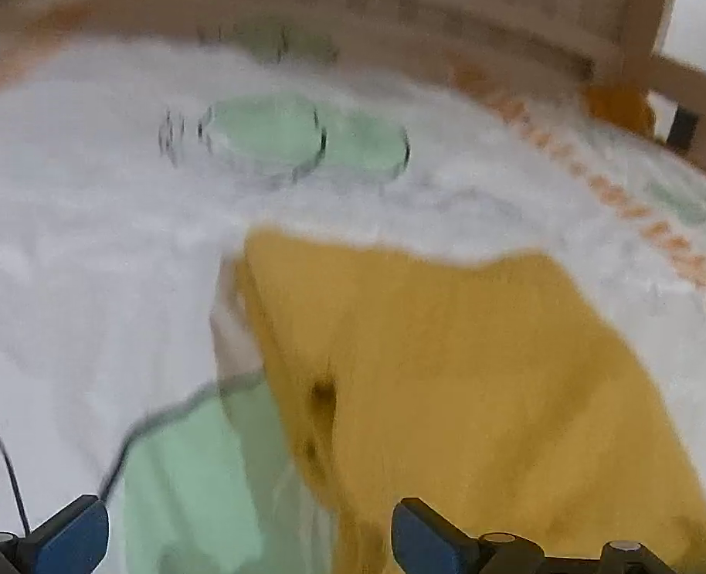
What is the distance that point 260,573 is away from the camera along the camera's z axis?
0.533ft

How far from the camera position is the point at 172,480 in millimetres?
185

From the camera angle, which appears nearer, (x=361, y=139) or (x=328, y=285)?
(x=328, y=285)

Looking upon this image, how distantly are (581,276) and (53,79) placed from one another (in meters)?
0.655

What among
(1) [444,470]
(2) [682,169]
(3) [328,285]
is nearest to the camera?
(1) [444,470]

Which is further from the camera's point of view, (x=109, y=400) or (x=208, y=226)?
(x=208, y=226)

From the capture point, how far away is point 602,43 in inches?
52.41

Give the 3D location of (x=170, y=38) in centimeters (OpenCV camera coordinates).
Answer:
(-29.9, -45.0, 91.8)

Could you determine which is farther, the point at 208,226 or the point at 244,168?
the point at 244,168

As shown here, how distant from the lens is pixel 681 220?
74.6 centimetres

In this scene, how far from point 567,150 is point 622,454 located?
75.8 cm

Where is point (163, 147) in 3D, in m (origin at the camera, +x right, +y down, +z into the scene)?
(-0.171, -0.134, 0.508)

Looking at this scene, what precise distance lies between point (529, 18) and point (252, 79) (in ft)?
2.827

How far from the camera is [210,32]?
3.260 feet

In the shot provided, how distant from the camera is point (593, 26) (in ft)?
4.441

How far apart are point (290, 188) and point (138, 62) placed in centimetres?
47.2

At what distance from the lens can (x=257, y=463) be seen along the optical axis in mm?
204

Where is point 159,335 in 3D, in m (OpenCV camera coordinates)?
(-0.089, 0.022, 0.256)

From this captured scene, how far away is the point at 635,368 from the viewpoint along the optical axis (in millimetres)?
278

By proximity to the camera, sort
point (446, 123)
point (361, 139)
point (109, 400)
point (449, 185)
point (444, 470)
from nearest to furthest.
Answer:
point (444, 470) < point (109, 400) < point (449, 185) < point (361, 139) < point (446, 123)

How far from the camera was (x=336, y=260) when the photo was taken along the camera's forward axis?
302mm

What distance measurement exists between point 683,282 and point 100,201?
52.9cm

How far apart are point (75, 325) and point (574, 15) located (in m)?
1.504
